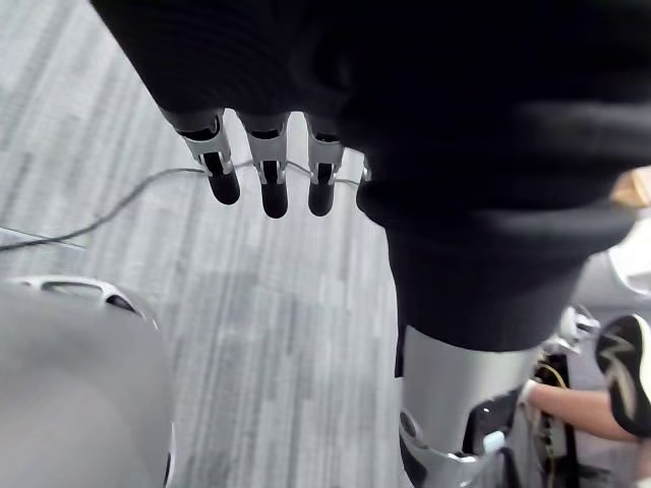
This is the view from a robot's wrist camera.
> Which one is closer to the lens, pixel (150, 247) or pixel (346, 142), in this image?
Pixel (346, 142).
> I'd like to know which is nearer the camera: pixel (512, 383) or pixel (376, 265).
Pixel (512, 383).
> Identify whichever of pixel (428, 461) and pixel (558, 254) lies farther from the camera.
Pixel (428, 461).
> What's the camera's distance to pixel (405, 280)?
7.9 centimeters.
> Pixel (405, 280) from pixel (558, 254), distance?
3.3 centimeters.
